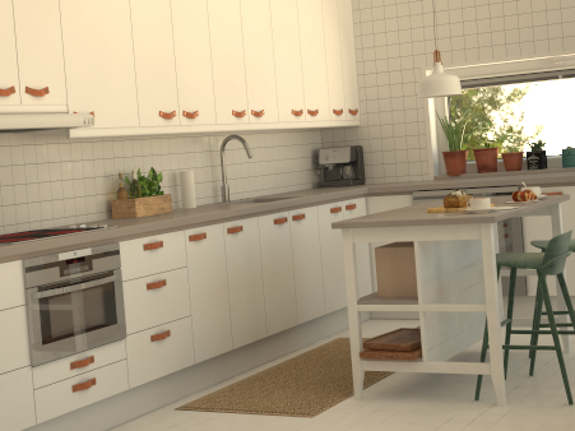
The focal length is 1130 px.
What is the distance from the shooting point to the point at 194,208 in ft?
21.7

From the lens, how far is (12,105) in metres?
4.95

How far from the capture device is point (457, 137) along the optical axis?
816 cm

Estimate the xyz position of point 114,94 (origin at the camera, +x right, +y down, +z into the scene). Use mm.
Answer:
(-876, -609, 5650)

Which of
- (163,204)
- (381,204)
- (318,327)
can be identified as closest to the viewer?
(163,204)

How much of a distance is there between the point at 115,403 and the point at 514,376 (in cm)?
203

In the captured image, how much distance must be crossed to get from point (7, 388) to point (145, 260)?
3.75 ft

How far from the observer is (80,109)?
540cm

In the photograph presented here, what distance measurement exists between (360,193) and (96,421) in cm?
315

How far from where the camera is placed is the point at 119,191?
608cm

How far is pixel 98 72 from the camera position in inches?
218

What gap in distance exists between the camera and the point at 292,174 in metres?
8.17

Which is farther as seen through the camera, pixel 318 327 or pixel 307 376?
pixel 318 327

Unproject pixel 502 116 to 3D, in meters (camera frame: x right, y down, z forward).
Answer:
(1.52, -0.71, 8.20)

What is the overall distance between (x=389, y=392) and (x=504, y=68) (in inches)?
129

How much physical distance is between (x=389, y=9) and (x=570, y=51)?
4.37ft

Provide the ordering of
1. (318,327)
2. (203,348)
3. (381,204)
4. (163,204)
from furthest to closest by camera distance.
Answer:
(381,204)
(318,327)
(163,204)
(203,348)

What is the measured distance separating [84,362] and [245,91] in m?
2.49

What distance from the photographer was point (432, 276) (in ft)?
18.1

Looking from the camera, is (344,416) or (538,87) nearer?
(344,416)

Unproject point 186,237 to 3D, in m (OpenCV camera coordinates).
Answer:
(-0.52, 0.11, 5.80)

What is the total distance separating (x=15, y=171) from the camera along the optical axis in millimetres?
5453
